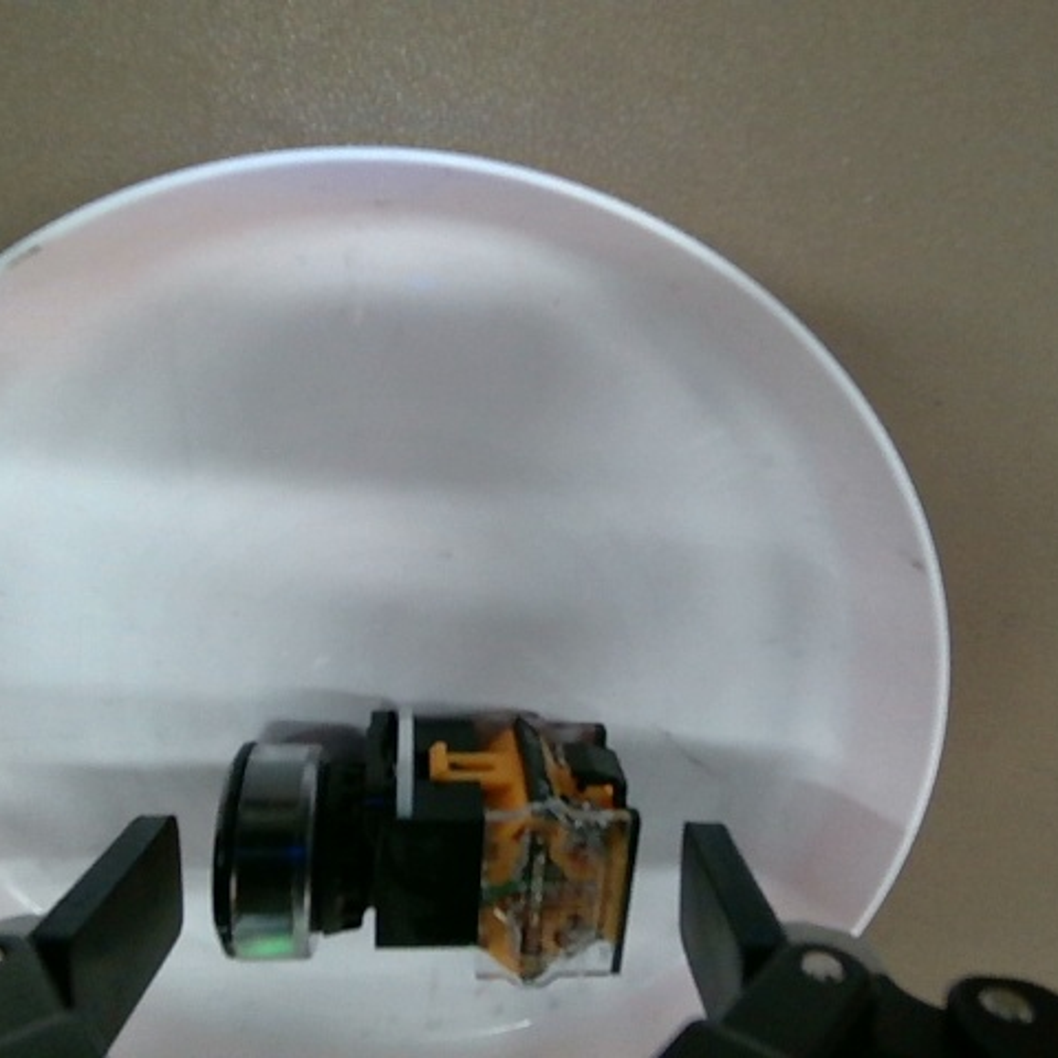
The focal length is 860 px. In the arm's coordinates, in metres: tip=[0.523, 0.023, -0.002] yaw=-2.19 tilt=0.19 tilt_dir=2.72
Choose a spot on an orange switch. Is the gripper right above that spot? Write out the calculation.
Orange switch: at (446, 860)
Going straight down, the gripper lands at: (438, 842)
Error right in the image: about 0.002 m
Error up in the image: about 0.016 m (measured in the arm's xy plane; from this camera angle, the point appears below the landing spot)
Image right, in the arm's axes = (cos(yaw), sin(yaw)) = (cos(-2.19), sin(-2.19)) = (-0.580, -0.814)
Image up, in the arm's axes = (-sin(yaw), cos(yaw)) = (0.814, -0.580)
Move = error right * image right + error up * image up = 0.002 * (-0.580, -0.814) + 0.016 * (0.814, -0.580) = (0.012, -0.011) m
New position = tip + move = (0.523, 0.023) + (0.012, -0.011) = (0.535, 0.012) m
Distance to move = sqrt(0.012^2 + (-0.011)^2) = 0.016 m
Lined up (within 0.02 m)? 0.016 < 0.02, so yes
